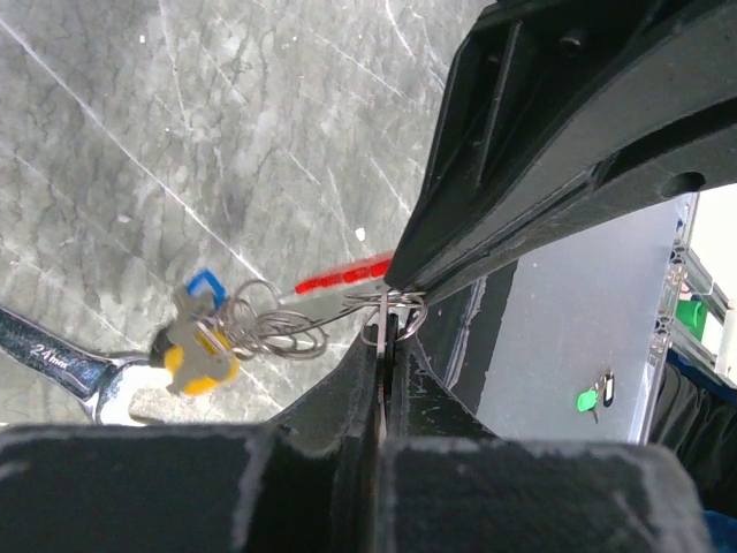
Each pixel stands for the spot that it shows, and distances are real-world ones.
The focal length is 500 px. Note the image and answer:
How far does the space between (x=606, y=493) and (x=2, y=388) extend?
0.301 m

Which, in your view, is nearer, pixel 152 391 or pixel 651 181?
pixel 651 181

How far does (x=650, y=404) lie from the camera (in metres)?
0.743

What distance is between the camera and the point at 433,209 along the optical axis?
0.145 meters

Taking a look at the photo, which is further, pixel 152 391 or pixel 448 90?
pixel 152 391

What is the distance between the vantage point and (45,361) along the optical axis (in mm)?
261

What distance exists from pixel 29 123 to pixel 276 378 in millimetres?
199

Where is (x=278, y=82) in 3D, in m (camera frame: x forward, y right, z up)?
(0.332, -0.058, 0.127)

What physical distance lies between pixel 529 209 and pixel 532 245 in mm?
14

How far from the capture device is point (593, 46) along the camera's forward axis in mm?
115

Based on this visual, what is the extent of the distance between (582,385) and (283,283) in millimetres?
436

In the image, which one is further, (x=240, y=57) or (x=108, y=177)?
(x=240, y=57)

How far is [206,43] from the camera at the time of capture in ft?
0.993

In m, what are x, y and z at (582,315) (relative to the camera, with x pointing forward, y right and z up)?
(0.590, 0.263, -0.048)

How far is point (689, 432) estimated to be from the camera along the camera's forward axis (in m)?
0.963

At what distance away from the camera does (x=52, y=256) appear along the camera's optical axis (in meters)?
0.265

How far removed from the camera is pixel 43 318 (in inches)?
10.43

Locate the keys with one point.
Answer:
(197, 349)
